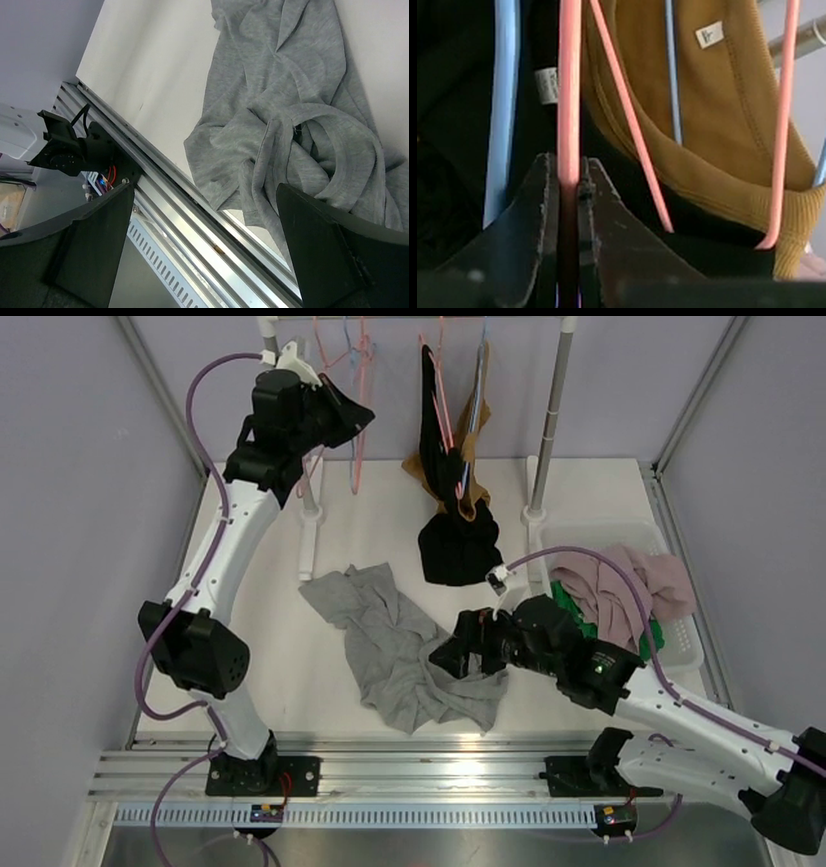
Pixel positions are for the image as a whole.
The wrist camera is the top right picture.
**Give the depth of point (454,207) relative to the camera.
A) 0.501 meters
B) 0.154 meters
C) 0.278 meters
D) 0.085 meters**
A)

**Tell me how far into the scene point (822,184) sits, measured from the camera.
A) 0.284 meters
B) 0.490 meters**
A)

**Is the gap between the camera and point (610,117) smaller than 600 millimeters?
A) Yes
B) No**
A)

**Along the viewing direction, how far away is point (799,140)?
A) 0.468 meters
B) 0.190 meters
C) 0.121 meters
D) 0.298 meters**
D)

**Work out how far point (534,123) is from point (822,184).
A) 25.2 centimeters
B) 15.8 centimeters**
B)

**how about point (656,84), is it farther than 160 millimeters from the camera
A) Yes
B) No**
A)

